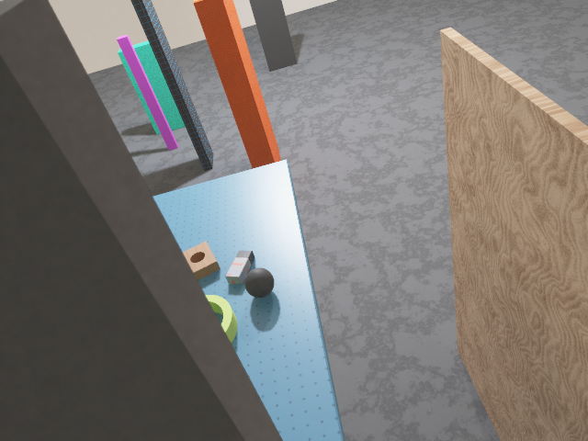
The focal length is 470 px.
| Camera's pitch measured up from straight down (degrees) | 53 deg |
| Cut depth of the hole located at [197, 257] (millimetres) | 15 mm |
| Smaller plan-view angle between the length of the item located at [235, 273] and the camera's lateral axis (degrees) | 73 deg |
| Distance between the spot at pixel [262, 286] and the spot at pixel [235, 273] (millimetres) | 72 mm |
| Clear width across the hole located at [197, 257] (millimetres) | 25 mm |
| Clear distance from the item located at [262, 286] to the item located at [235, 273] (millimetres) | 22 mm |
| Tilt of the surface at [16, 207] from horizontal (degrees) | 90 deg |
